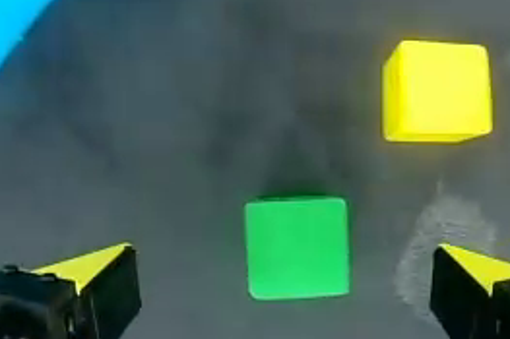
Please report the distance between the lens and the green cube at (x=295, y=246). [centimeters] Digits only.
11.3
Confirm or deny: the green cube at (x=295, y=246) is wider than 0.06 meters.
no
